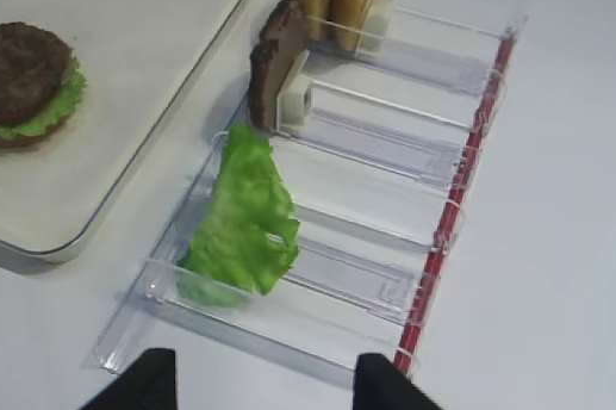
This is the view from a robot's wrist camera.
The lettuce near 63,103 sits 0.44 metres from the camera.
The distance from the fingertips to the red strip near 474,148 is 0.38 metres.
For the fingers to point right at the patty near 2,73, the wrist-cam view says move up.
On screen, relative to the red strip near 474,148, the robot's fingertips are lower.
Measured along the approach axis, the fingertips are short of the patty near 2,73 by 0.35 metres.
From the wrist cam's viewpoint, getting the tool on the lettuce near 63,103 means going up.
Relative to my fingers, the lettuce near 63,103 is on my left.
